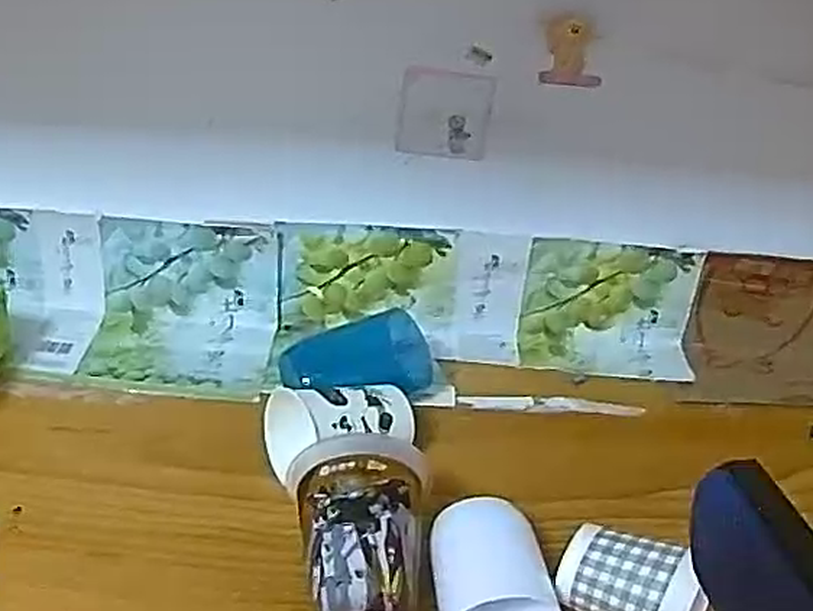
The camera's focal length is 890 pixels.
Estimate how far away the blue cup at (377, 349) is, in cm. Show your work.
Actual size ~ 10.2 cm
Edge pixels: (291, 345), (431, 353)
Size in pixels = sqrt((431 - 291)**2 + (353 - 345)**2) = 140 px
Distance from the camera = focal length * actual size / size in pixels = 890 * 10.2 / 140 = 64.8 cm
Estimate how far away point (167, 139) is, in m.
0.699
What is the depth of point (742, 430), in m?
0.647
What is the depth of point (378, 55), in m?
0.661
